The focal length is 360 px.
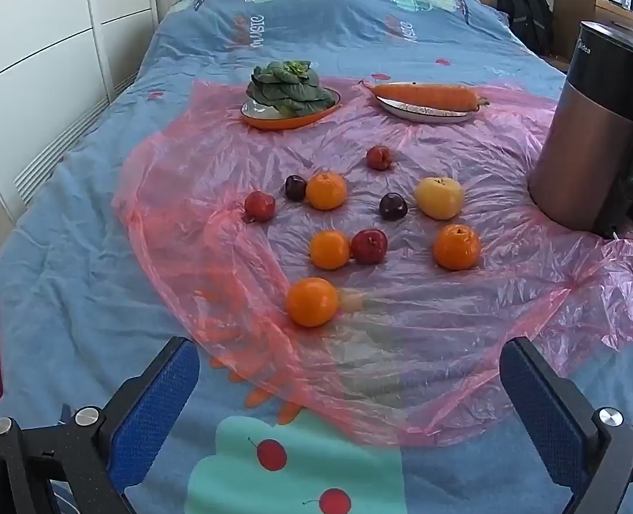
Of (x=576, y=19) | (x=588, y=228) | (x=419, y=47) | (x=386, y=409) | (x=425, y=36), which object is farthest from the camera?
(x=576, y=19)

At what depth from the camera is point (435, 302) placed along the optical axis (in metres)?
0.287

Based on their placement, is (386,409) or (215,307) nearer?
(386,409)

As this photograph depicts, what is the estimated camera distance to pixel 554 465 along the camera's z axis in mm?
59

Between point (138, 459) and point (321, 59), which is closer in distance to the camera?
point (138, 459)

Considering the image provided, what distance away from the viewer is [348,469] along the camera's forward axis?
201 millimetres

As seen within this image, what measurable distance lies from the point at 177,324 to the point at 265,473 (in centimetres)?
14.5

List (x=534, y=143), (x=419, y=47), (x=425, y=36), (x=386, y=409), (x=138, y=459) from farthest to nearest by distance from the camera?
(x=425, y=36)
(x=419, y=47)
(x=534, y=143)
(x=386, y=409)
(x=138, y=459)

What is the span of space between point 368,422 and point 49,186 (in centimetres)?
62.6

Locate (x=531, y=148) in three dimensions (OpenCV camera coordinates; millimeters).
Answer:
(316, -159, 438)

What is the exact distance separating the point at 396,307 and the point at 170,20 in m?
1.360

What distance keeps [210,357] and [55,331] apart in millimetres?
192

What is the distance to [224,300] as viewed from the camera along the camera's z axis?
298 millimetres

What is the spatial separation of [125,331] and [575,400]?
1.076 ft

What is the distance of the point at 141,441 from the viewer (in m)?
0.073

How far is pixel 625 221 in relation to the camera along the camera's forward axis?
0.341 m

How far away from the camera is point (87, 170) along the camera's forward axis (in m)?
0.505

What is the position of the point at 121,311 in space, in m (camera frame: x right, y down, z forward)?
(-0.189, 0.054, 0.303)

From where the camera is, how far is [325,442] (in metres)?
0.214

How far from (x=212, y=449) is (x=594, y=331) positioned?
0.325 m

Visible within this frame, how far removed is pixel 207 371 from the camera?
26.0cm

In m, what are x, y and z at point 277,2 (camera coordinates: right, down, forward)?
(-0.162, -0.914, 1.035)

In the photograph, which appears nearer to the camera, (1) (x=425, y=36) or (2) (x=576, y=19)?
(1) (x=425, y=36)
